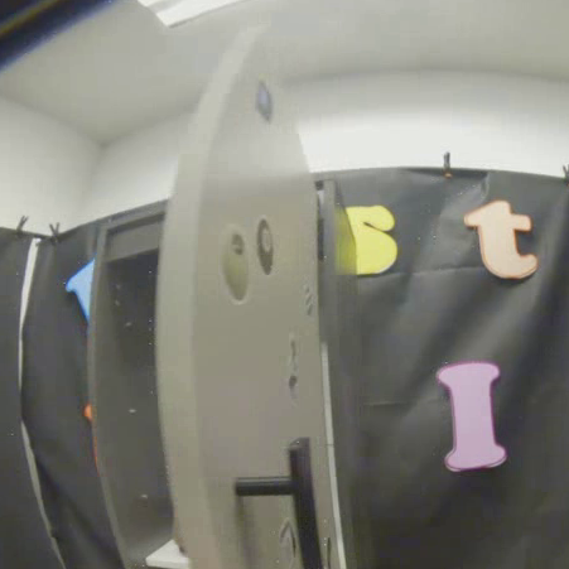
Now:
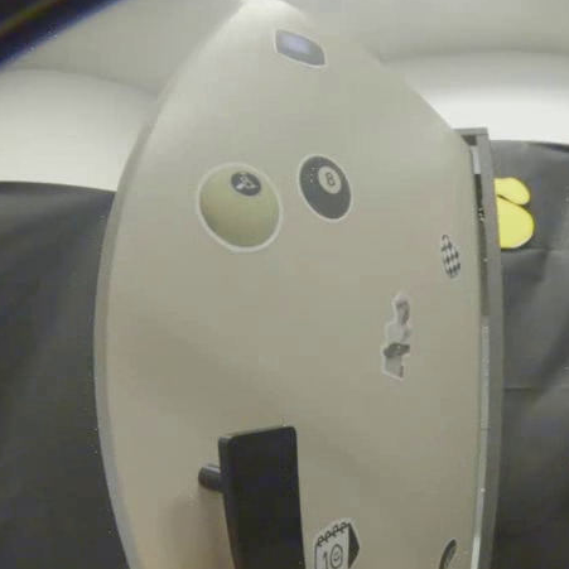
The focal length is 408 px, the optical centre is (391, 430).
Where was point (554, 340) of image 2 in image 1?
[418, 356]
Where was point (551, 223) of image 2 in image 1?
[414, 247]
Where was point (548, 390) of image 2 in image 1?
[415, 403]
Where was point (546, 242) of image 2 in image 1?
[409, 265]
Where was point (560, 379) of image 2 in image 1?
[426, 392]
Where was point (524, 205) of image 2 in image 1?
[388, 231]
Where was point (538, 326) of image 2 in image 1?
[402, 345]
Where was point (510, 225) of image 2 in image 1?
[373, 252]
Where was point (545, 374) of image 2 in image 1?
[411, 388]
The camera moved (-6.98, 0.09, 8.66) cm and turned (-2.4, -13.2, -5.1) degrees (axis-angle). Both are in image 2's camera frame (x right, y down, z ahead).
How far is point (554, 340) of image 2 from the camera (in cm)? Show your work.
In image 1: (418, 356)
Lens distortion: too large to triangulate
Depth by eye ≈ 87.3 cm
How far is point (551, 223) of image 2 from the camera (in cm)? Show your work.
In image 1: (414, 247)
Lens distortion: too large to triangulate
Depth by eye ≈ 82.0 cm
